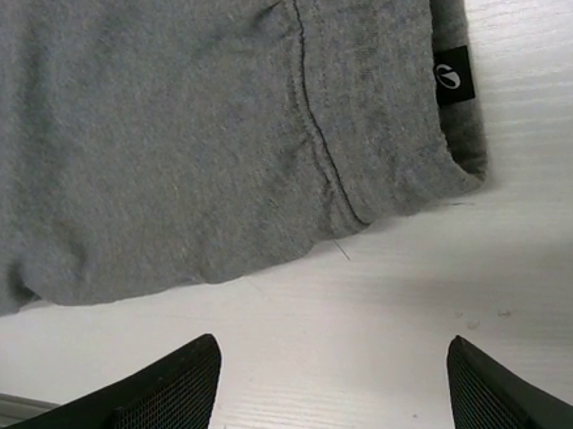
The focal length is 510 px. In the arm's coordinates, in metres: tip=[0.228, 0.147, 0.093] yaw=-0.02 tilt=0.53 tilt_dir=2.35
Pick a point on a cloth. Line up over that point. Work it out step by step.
Cloth: pixel (153, 130)
Going straight down, the gripper lands at: (416, 237)
Gap right in the picture ~ -0.120 m
Gap up in the picture ~ 0.036 m
Picture right, in the arm's axes = (cos(yaw), sin(yaw)) = (cos(-0.02), sin(-0.02)) = (1.000, -0.020)
Picture up, in the arm's axes = (-sin(yaw), cos(yaw)) = (0.020, 1.000)
Move = gap right * picture right + gap up * picture up = -0.120 * (1.000, -0.020) + 0.036 * (0.020, 1.000) = (-0.119, 0.038) m
Goal = tip + move = (0.228, 0.147) + (-0.119, 0.038) = (0.109, 0.185) m
Length of the move = sqrt((-0.119)**2 + 0.038**2) = 0.125 m
Lined up before the move (within 0.02 m)? 0.125 >= 0.02, so no
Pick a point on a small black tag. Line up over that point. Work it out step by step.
Small black tag: pixel (453, 75)
Going straight down, the gripper lands at: (416, 237)
Gap right in the picture ~ 0.011 m
Gap up in the picture ~ 0.065 m
Picture right, in the arm's axes = (cos(yaw), sin(yaw)) = (cos(-0.02), sin(-0.02)) = (1.000, -0.020)
Picture up, in the arm's axes = (-sin(yaw), cos(yaw)) = (0.020, 1.000)
Move = gap right * picture right + gap up * picture up = 0.011 * (1.000, -0.020) + 0.065 * (0.020, 1.000) = (0.012, 0.065) m
Goal = tip + move = (0.228, 0.147) + (0.012, 0.065) = (0.240, 0.212) m
Length of the move = sqrt(0.012**2 + 0.065**2) = 0.066 m
Lined up before the move (within 0.02 m)? 0.066 >= 0.02, so no
